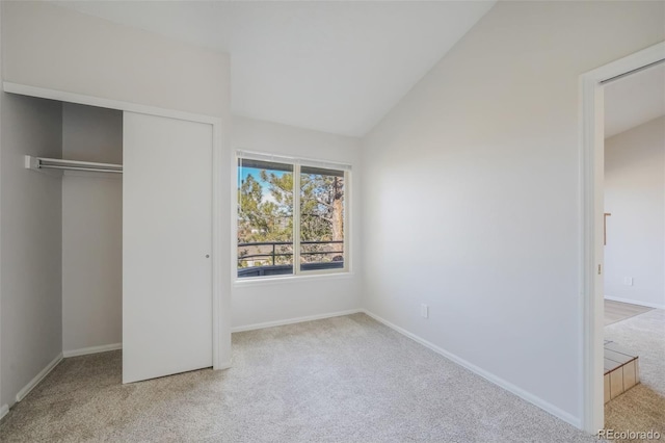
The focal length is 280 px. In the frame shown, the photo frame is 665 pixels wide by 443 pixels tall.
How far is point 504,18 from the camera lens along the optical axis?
82.7 inches

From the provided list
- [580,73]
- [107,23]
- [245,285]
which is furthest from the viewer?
[245,285]

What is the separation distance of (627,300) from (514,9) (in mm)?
4746

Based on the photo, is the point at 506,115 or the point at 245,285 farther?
the point at 245,285

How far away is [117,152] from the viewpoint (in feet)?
8.83

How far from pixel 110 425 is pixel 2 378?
2.50ft

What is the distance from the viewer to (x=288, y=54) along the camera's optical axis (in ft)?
8.05

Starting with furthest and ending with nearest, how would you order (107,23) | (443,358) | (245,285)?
1. (245,285)
2. (443,358)
3. (107,23)

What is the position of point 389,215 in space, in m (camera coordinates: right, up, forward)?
(0.68, 0.07, 3.35)

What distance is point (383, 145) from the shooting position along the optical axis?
3438 mm

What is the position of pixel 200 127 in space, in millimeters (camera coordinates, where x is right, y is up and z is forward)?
(-1105, 784, 2318)

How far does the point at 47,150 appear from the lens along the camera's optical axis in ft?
7.40

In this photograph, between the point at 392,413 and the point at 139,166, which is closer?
the point at 392,413

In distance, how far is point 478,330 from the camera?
7.59ft

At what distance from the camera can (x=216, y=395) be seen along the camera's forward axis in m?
1.96

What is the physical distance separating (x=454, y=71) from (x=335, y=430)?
294 centimetres

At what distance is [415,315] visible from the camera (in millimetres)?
2959

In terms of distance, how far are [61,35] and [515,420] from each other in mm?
3916

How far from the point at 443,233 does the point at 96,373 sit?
10.4ft

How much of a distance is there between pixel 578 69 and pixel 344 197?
2645mm

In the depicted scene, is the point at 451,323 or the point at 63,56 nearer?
the point at 63,56

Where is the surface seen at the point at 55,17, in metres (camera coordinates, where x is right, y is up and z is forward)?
(-1.89, 1.39, 1.90)

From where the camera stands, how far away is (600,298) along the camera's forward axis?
65.2 inches
